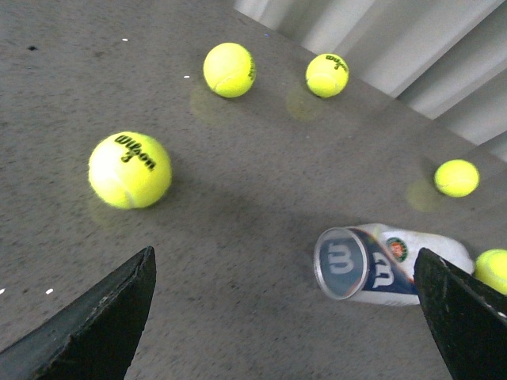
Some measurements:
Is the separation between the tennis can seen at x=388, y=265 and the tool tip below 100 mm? no
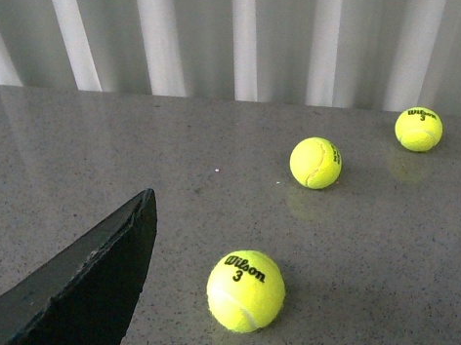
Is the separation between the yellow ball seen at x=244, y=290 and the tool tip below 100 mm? no
